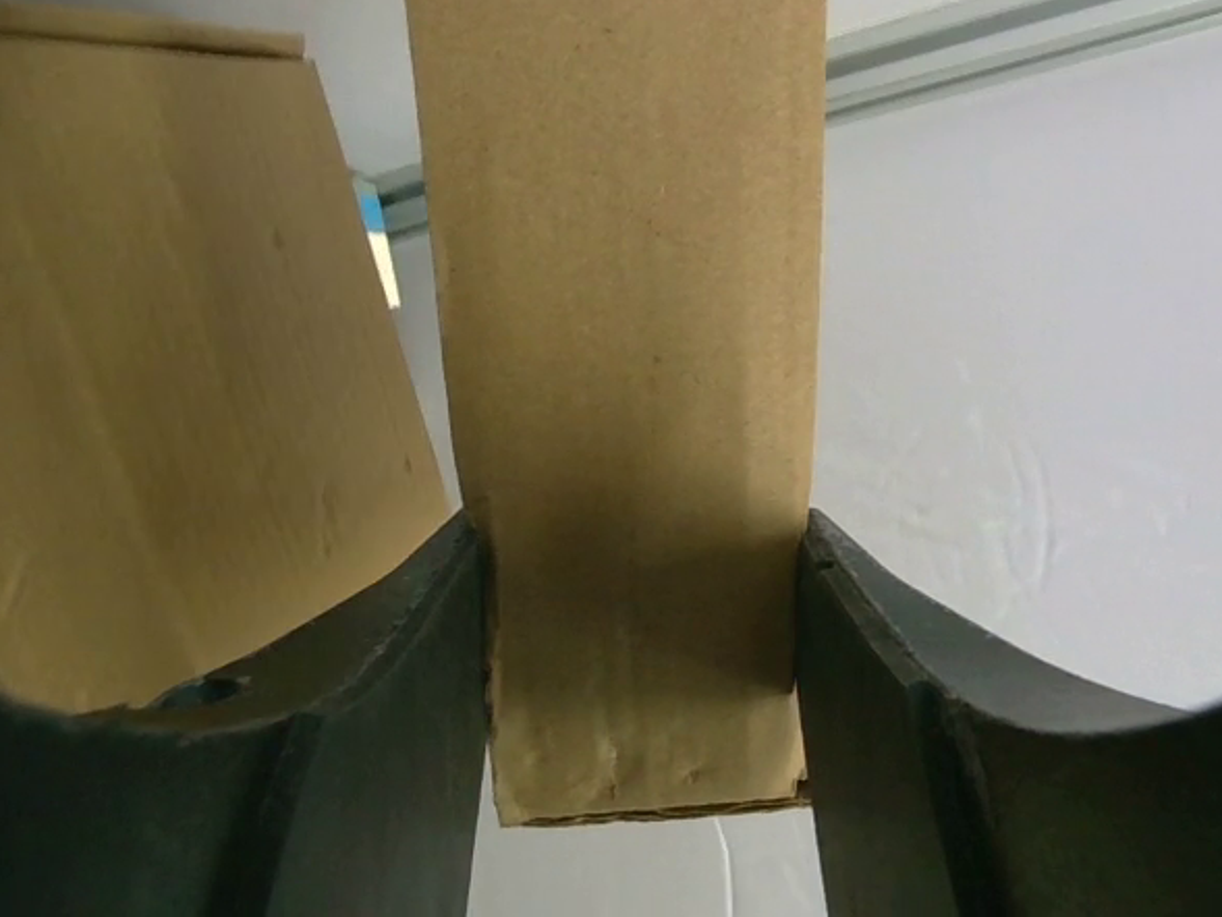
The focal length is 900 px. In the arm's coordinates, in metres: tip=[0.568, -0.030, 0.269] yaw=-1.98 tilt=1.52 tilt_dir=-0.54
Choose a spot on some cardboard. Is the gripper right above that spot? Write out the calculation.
Cardboard: at (613, 36)
Spot straight below the gripper: (223, 592)
Offset right in the picture ≈ -0.067 m (as if seen from straight overhead; perspective puts the point's pixel right of the landing spot)
Offset up in the picture ≈ 0.031 m
Picture right, in the arm's axes = (cos(yaw), sin(yaw)) = (cos(-1.98), sin(-1.98)) = (-0.398, -0.917)
Picture up, in the arm's axes = (-sin(yaw), cos(yaw)) = (0.917, -0.398)
Move = offset right * picture right + offset up * picture up = -0.067 * (-0.398, -0.917) + 0.031 * (0.917, -0.398) = (0.055, 0.049) m
New position = tip + move = (0.568, -0.030) + (0.055, 0.049) = (0.623, 0.019) m
Distance to move = sqrt(0.055^2 + 0.049^2) = 0.074 m
Lined up (within 0.02 m)? 0.074 >= 0.02, so no
